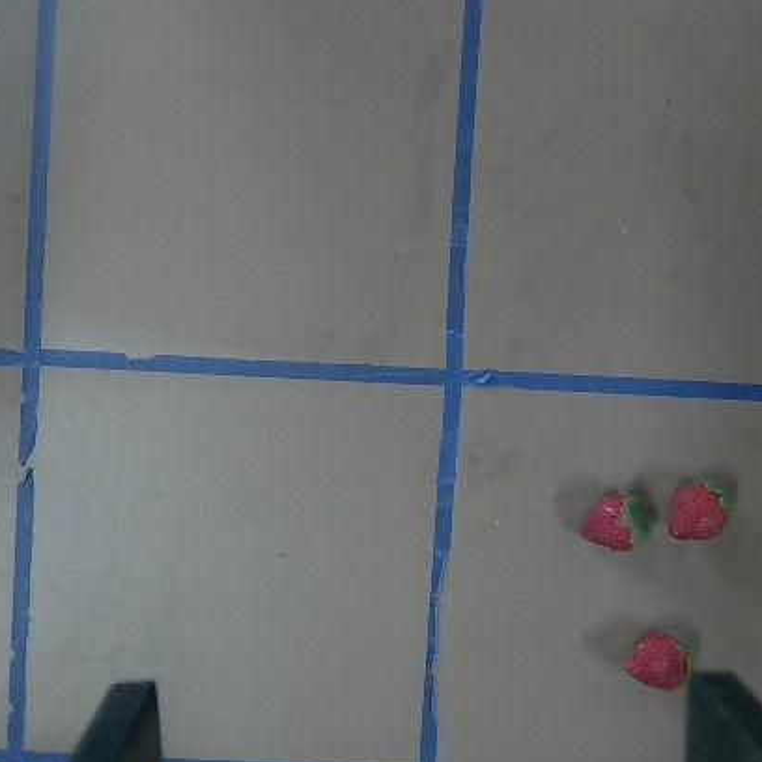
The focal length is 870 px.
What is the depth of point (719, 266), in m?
0.49
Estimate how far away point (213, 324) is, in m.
0.49
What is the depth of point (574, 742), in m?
0.51
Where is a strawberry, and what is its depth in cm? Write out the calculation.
Location: (617, 523)
Endpoints: (583, 521), (647, 521)
Size in pixels = 647 - 583 = 64 px
True size ≈ 3.4 cm
Distance = focal length × true size / size in pixels = 870 × 3.4 / 64 = 46.2 cm
